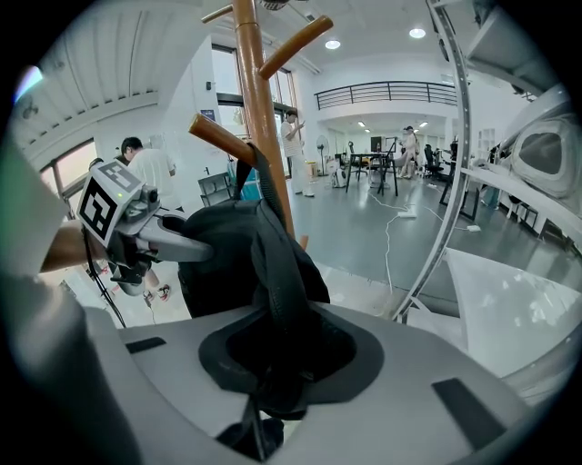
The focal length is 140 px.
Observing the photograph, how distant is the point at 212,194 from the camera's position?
8.093 feet

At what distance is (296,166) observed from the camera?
8.091 ft

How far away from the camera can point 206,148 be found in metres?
2.229

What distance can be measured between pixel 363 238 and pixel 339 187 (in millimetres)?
2043

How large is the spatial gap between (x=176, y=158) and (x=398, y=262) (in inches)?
132.73

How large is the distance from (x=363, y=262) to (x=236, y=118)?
4112mm

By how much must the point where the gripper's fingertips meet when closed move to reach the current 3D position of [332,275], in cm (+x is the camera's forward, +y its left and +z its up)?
(82.8, -28.4, -25.1)

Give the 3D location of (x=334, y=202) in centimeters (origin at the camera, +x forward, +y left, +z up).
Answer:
(213.8, -65.7, 48.6)

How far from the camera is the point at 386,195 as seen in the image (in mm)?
2127

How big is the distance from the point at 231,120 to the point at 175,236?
399.9cm

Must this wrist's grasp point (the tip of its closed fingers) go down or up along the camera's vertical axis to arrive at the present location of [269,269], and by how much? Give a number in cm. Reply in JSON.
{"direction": "up", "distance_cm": 2.7}

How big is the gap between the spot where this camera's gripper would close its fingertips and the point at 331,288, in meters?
0.899

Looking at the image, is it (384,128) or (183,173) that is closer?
(183,173)

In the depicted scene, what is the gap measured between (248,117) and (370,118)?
613.4 centimetres

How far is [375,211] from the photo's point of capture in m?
1.678

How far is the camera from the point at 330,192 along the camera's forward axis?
264.1 centimetres

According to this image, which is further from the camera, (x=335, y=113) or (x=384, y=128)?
(x=335, y=113)

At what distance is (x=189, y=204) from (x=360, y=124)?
236.00 inches

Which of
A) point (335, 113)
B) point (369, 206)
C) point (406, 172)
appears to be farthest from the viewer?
point (335, 113)

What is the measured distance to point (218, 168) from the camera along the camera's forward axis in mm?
2538

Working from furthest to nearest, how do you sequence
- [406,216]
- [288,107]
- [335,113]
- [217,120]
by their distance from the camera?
[335,113] > [288,107] > [217,120] > [406,216]

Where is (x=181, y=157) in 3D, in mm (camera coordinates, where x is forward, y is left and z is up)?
(1869, 2006, 1355)

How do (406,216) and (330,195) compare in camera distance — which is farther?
(330,195)

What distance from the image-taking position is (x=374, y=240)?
3.827 ft

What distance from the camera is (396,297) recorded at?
69.6 centimetres

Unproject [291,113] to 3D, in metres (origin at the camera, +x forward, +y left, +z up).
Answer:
(2.167, 0.040, 2.310)

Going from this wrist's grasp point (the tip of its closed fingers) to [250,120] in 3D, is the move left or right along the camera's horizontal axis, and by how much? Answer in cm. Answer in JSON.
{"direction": "left", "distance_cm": 4.2}
